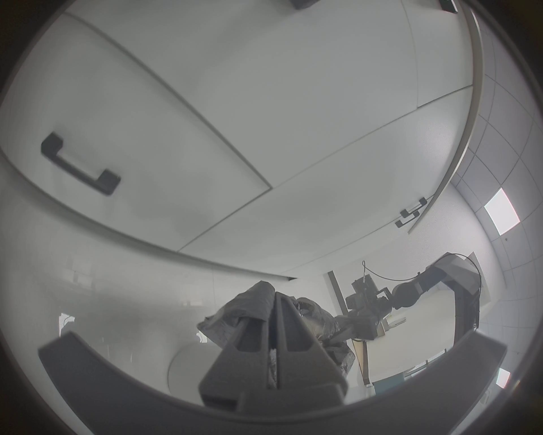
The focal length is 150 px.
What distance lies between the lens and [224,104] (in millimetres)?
95

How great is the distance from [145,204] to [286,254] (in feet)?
1.115

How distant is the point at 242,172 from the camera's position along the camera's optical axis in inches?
6.07

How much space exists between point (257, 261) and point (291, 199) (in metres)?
0.243

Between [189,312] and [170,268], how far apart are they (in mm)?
124

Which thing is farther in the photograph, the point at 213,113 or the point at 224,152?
the point at 224,152

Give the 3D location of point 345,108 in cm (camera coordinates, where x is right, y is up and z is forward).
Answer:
(7.2, 10.7, 11.2)

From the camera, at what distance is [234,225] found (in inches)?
9.14

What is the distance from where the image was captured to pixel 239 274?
1.805 ft

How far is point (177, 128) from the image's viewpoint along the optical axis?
9.8 centimetres

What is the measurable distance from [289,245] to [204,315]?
30.0 cm

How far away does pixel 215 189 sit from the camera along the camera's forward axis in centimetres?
16.4

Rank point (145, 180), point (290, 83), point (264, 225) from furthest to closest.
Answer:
point (264, 225)
point (145, 180)
point (290, 83)

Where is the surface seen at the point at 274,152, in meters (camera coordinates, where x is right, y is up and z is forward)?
(0.003, 0.067, 0.142)

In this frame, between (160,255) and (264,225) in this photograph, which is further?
(160,255)

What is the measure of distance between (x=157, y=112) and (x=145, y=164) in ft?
0.182

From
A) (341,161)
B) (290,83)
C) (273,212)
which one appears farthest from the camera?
(273,212)

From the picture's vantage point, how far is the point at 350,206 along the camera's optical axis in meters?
0.266

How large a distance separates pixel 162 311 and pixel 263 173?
36.1 cm

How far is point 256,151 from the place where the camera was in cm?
13.7

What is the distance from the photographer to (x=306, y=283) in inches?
46.76

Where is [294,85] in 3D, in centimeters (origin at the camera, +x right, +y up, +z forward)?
(1.9, 10.6, 9.2)

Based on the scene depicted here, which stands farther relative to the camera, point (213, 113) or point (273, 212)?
point (273, 212)
